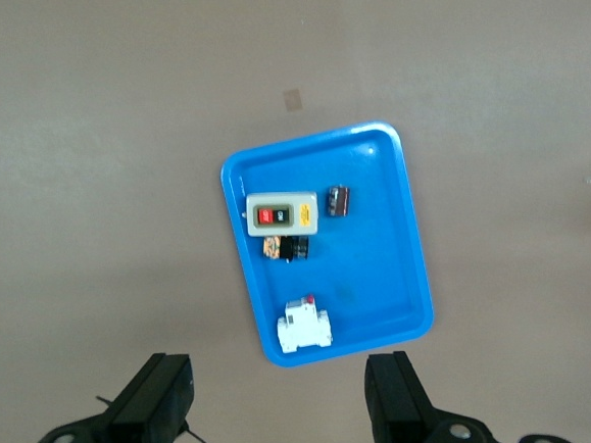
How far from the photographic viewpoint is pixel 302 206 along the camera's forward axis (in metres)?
0.55

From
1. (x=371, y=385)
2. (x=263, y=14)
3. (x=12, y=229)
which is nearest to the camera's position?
(x=371, y=385)

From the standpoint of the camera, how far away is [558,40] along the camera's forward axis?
1.889 feet

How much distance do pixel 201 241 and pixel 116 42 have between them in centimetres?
31.5

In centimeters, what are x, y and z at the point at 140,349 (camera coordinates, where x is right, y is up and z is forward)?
(-24.7, -20.4, 63.2)

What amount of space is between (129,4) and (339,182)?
0.40 meters

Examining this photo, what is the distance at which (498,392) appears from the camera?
64.0 centimetres

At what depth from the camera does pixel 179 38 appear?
0.58 metres

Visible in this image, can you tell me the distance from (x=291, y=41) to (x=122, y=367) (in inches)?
22.47

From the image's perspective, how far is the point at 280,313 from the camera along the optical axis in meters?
0.62

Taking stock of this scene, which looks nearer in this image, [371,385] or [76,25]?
[371,385]

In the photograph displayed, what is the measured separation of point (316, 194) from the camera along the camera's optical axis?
60.1 centimetres

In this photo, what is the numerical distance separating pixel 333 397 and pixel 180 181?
0.42 meters

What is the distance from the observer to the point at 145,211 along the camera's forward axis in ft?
1.99

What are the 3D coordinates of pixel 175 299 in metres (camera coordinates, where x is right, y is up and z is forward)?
(-0.189, -0.122, 0.623)

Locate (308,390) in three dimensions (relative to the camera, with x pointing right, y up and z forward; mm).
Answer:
(22, -275, 639)

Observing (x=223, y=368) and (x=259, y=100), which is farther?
(x=223, y=368)

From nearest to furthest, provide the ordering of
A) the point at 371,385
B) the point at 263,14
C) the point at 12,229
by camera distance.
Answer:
the point at 371,385, the point at 263,14, the point at 12,229

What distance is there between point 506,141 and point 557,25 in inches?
7.16

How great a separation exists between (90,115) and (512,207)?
65.7 cm

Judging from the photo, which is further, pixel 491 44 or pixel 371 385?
pixel 491 44

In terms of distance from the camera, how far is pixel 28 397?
64.2cm

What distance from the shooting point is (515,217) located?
606 millimetres
